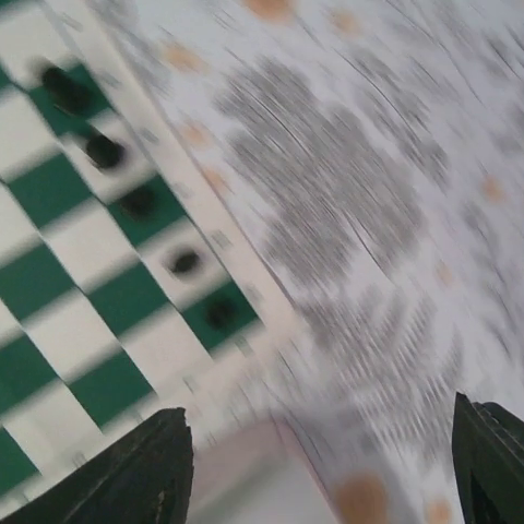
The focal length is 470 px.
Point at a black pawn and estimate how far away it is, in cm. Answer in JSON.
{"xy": [71, 95], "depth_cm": 25.6}
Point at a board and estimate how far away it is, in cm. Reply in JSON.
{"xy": [39, 333], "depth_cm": 26.0}
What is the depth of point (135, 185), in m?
0.27
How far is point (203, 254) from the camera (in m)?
0.28
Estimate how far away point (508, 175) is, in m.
0.32
